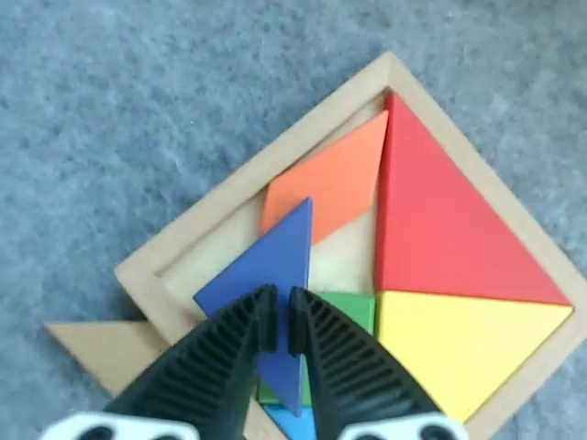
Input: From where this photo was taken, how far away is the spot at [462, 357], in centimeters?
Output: The camera is 13.9 centimeters from the spot at [462, 357].
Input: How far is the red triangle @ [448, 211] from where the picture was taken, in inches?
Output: Depth: 5.7 inches.
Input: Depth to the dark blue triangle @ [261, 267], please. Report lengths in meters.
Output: Close to 0.125 meters.
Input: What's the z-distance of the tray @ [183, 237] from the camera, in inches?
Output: 5.2 inches from the camera.
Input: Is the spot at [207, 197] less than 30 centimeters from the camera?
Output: yep
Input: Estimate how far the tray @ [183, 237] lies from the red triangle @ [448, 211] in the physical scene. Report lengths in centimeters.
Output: It's about 9.0 centimeters.
